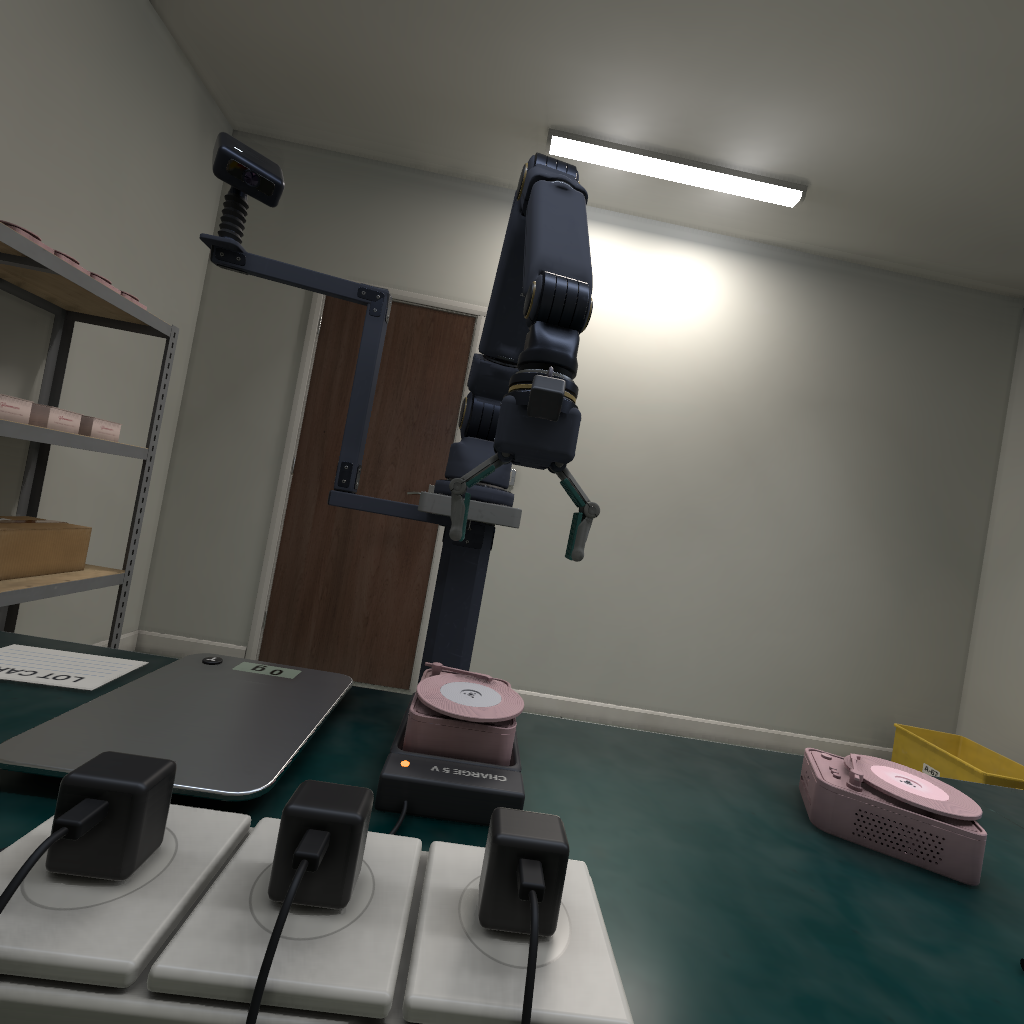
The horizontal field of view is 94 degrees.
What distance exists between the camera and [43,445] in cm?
170.4

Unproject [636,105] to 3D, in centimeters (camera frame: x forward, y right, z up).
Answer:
(190.4, 50.0, 163.4)

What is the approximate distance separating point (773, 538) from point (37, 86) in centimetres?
344.9

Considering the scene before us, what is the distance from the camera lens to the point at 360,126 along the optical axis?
2.266 metres

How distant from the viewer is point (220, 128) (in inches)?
92.22

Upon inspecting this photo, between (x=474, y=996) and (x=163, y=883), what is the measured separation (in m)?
0.133

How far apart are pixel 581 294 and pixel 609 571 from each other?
221.9cm

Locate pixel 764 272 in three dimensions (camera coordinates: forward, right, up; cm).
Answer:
(258.7, 137.9, 130.8)

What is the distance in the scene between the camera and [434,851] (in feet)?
0.786

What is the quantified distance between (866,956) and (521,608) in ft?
7.370

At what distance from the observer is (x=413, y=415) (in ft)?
8.126

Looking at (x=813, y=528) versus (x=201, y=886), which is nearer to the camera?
(x=201, y=886)

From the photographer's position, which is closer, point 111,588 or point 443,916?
point 443,916

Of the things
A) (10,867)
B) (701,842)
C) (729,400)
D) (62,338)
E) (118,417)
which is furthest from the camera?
(729,400)

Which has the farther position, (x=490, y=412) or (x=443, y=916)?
(x=490, y=412)

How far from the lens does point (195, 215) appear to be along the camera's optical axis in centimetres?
227.8

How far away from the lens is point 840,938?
0.282 m

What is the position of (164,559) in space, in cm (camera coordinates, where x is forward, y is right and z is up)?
(239.9, -176.1, -24.1)

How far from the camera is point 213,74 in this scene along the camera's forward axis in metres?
2.117

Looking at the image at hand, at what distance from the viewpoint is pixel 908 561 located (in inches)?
103.14

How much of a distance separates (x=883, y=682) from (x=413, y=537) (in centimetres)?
268.6

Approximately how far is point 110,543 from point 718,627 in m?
2.980

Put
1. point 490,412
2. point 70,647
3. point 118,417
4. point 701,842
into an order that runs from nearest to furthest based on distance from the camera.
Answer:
point 701,842, point 70,647, point 490,412, point 118,417
